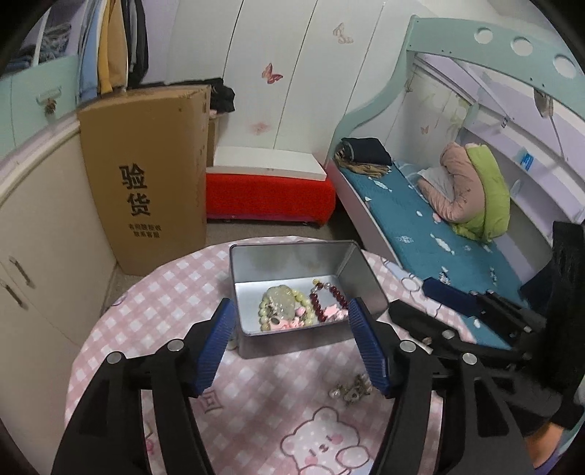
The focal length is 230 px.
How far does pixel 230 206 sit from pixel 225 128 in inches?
20.06

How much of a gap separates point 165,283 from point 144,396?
13.8cm

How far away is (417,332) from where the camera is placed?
0.113 meters

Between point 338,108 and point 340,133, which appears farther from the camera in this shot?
point 340,133

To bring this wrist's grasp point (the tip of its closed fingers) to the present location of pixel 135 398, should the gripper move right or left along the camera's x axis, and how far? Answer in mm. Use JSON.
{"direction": "left", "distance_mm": 57}

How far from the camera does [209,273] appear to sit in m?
0.265

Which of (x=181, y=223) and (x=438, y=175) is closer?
(x=181, y=223)

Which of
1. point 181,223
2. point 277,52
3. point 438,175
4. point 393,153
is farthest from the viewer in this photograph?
point 393,153

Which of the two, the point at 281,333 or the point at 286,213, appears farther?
the point at 286,213

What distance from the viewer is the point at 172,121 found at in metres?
0.523

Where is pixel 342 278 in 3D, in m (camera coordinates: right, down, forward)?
(0.063, 0.043, 0.289)

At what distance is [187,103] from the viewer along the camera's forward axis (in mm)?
502

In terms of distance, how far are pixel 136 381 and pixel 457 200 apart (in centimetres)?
152.6

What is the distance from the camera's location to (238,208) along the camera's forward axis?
1256 mm

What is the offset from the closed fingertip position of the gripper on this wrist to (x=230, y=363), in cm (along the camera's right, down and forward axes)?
(-6.3, 8.2, 6.5)

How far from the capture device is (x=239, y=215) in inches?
50.82

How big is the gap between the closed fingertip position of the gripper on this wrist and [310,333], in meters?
0.068

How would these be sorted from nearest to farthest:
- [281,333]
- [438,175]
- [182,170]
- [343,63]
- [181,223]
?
[281,333]
[182,170]
[181,223]
[343,63]
[438,175]

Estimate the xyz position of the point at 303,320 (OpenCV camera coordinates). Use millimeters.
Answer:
(11, 84, 243)

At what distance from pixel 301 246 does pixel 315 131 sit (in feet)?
4.461

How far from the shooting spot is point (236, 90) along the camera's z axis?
1.070 meters

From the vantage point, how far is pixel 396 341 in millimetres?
79

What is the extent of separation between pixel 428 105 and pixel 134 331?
1.983 metres

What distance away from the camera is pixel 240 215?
1291mm

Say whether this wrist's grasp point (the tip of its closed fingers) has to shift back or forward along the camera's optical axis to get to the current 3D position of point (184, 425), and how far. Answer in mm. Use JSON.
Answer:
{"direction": "back", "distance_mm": 90}

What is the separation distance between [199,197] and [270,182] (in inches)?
17.23

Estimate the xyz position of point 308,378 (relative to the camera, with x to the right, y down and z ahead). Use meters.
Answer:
(0.015, 0.135, 0.201)
